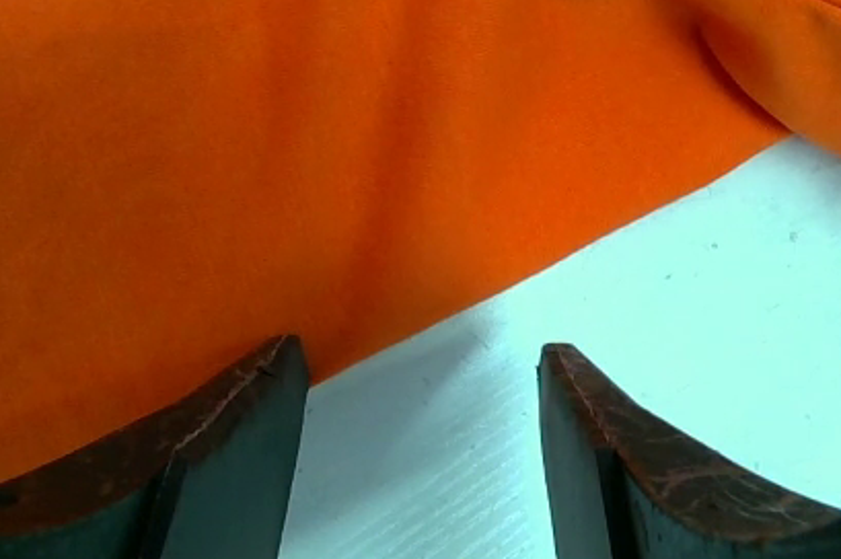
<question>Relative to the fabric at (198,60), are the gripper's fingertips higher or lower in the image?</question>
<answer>lower</answer>
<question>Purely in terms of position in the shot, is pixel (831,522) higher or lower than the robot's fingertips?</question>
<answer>lower</answer>
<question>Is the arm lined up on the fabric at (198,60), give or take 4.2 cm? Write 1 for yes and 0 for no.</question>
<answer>0</answer>
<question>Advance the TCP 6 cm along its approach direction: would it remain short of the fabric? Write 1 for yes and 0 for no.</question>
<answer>0</answer>
